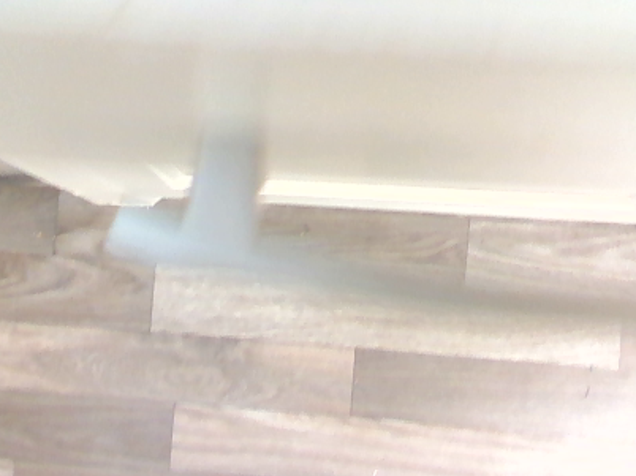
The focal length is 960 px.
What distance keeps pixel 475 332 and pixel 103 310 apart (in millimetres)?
353

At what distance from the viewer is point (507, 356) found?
89.6 centimetres

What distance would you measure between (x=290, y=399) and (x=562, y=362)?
0.256 metres

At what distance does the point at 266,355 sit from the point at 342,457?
0.120 metres

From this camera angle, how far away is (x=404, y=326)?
0.902 meters

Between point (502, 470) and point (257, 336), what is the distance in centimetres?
26.0

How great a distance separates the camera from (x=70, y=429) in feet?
2.985

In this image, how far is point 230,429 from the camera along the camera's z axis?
904 mm

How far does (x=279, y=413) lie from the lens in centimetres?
90.3

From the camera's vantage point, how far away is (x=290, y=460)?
90.1 cm

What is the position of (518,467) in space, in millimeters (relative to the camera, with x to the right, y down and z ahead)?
(185, 213, 893)

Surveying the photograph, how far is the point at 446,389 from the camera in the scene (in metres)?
0.898

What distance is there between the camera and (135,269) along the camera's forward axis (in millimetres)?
914

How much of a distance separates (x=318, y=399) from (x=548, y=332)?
0.223 metres

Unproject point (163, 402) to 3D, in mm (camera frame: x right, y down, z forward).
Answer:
(-146, 156, 908)

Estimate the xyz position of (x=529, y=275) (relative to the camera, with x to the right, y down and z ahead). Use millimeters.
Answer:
(198, 36, 904)

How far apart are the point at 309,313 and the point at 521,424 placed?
8.73 inches

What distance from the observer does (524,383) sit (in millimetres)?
895
